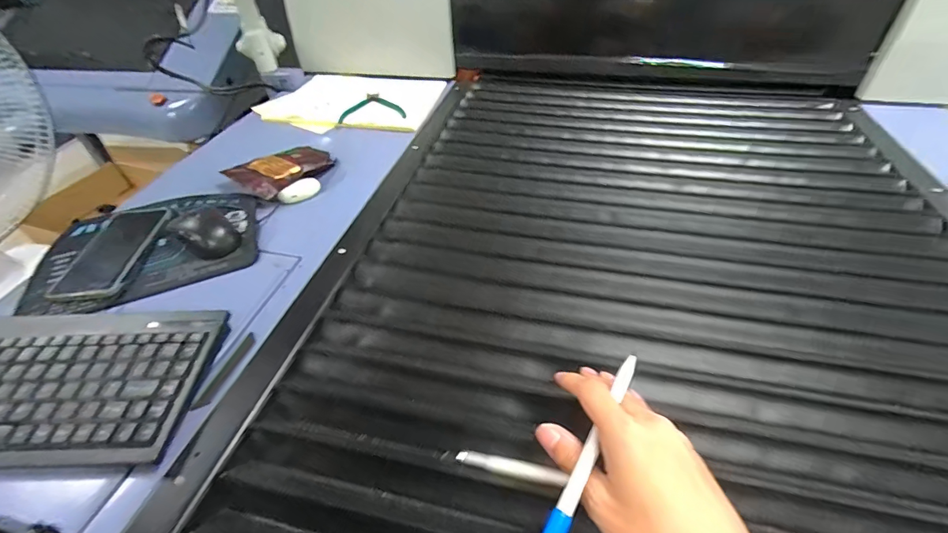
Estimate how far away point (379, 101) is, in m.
0.822
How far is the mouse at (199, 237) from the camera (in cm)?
54.4
